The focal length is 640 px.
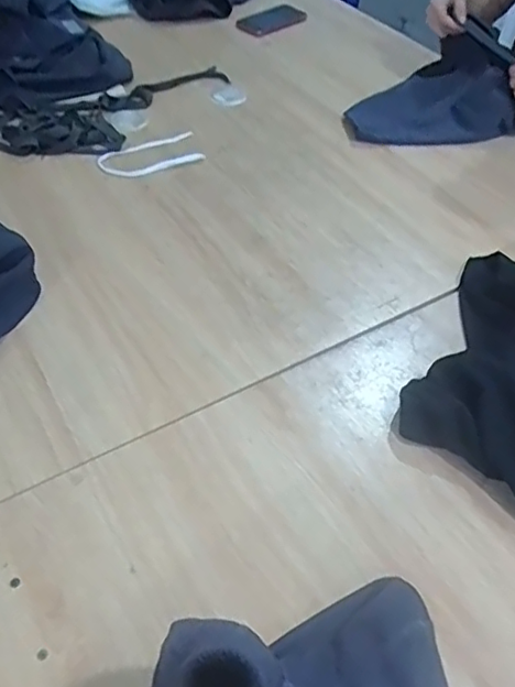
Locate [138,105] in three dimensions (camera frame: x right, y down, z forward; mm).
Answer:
(-205, -409, 1083)

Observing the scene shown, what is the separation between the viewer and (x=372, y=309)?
78.8 centimetres

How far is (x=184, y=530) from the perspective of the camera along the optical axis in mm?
579

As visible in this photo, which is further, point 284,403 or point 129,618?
point 284,403

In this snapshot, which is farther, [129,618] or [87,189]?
[87,189]

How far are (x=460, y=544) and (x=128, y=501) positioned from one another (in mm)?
310

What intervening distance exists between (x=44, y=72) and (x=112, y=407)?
2.219 ft

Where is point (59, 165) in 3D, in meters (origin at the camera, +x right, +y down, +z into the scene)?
(-0.298, -0.268, 0.958)

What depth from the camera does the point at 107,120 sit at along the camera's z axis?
1.03m

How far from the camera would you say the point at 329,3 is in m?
1.34

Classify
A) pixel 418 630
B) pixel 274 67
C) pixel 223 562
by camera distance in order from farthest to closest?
1. pixel 274 67
2. pixel 223 562
3. pixel 418 630

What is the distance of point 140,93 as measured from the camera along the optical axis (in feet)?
3.60

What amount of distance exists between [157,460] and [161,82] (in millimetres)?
765

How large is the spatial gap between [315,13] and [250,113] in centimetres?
40.0

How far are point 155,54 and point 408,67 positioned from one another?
476 mm

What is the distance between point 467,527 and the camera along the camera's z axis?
0.60 metres

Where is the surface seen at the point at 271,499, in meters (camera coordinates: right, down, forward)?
(0.013, 0.147, 0.606)

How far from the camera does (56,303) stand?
76.1 cm

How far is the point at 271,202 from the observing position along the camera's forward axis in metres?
0.94

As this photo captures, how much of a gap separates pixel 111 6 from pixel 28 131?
572mm

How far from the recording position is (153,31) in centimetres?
127.8

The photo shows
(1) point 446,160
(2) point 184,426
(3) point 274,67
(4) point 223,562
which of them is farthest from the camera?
(3) point 274,67

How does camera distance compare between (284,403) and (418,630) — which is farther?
(284,403)
